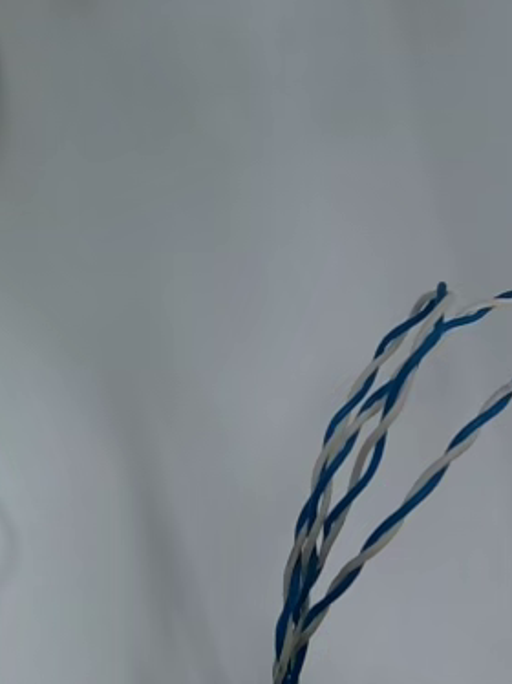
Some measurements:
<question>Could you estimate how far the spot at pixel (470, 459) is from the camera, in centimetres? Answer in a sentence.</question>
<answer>In camera coordinates, the spot at pixel (470, 459) has a depth of 15.4 centimetres.</answer>
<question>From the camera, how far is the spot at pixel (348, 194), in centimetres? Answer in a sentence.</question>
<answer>Seen from the camera, the spot at pixel (348, 194) lies at a depth of 14.2 centimetres.</answer>
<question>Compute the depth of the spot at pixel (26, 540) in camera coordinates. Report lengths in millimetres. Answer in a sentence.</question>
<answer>The spot at pixel (26, 540) sits 155 millimetres from the camera.</answer>
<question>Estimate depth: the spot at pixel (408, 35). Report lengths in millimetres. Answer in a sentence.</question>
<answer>In camera coordinates, the spot at pixel (408, 35) has a depth of 136 millimetres.</answer>
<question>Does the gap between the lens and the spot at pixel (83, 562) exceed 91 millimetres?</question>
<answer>yes</answer>
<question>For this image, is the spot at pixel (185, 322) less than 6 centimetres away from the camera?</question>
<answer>no</answer>
